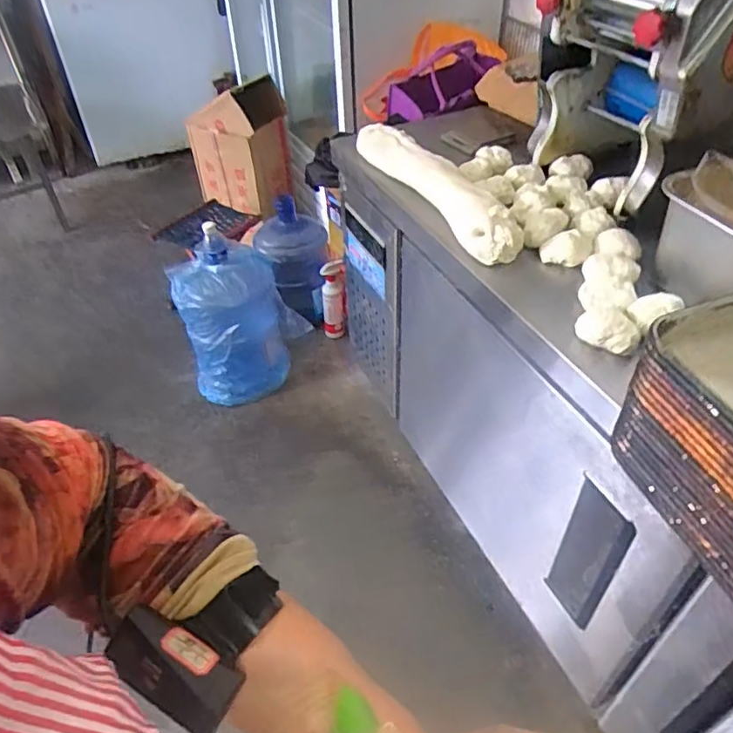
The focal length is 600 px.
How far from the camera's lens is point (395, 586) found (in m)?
1.431

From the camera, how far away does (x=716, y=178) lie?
0.779 m

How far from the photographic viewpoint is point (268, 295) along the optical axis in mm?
1741

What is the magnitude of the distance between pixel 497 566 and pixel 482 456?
235mm

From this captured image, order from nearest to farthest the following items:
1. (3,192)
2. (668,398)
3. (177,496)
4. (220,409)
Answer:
(177,496), (668,398), (220,409), (3,192)

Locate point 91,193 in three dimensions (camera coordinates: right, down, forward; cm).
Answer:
(-115.6, -73.0, 250.1)

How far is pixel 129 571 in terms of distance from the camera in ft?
1.080

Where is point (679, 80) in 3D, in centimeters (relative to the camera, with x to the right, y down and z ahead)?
(42.9, -39.3, 82.5)

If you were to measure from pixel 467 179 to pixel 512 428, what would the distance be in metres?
0.501

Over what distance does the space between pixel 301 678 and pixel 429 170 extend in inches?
38.13

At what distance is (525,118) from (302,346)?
982mm

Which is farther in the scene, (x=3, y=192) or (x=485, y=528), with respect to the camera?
(x=3, y=192)

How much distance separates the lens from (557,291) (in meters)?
0.955

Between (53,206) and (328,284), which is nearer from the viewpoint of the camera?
(328,284)

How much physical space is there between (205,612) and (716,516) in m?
0.436

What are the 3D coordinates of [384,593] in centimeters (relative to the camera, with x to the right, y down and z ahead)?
(4.3, 53.8, 142.1)

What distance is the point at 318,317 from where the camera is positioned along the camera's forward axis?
6.513ft

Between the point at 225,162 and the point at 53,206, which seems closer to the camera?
the point at 225,162

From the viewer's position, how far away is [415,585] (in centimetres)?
141.7

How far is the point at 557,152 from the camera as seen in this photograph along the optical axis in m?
1.147

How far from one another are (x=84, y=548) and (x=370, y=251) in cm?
107.3

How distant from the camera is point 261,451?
67.56 inches

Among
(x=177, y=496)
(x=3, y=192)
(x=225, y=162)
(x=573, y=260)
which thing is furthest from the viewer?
(x=3, y=192)
